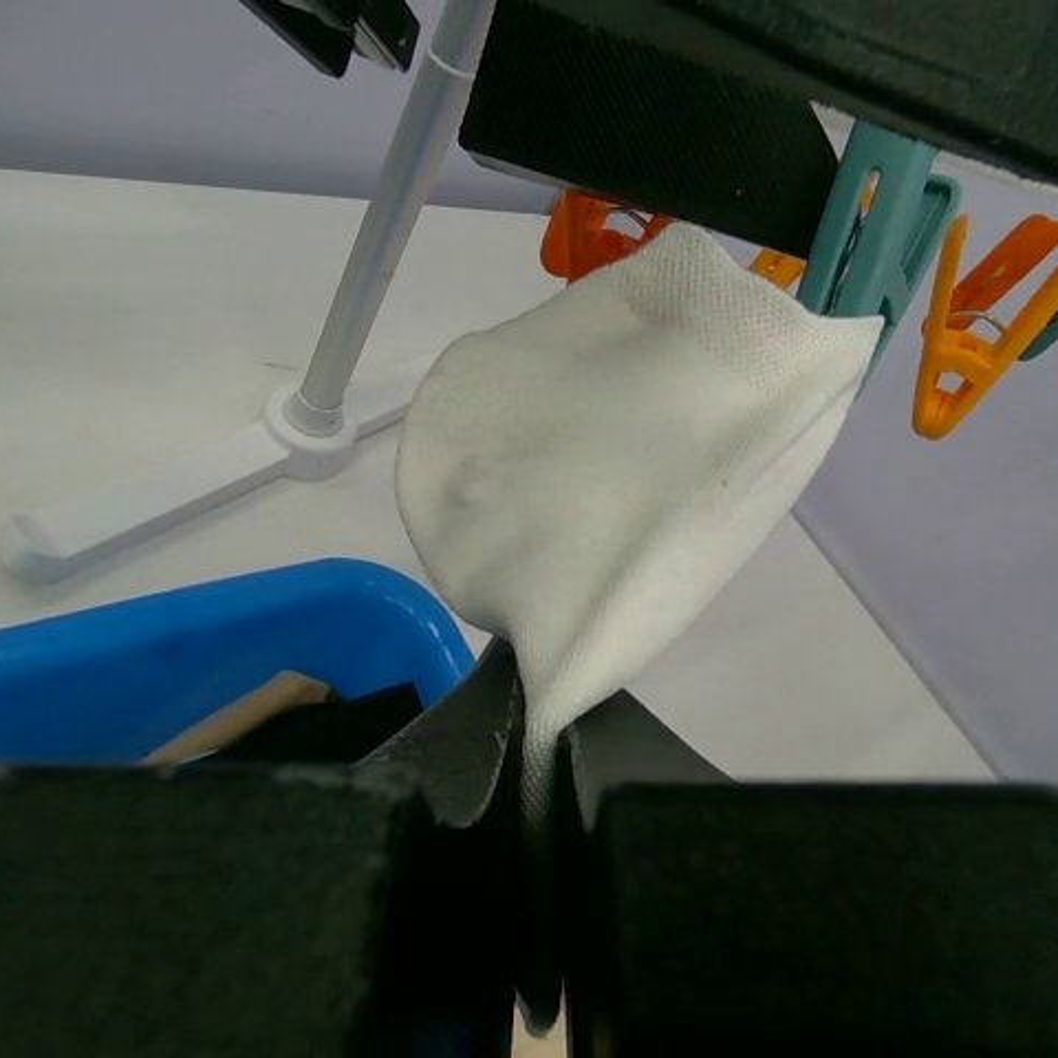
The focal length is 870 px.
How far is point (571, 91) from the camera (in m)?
0.166
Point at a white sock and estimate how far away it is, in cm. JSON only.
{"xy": [609, 446], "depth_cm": 12.1}
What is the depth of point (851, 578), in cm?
73.6
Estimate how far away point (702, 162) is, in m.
0.167
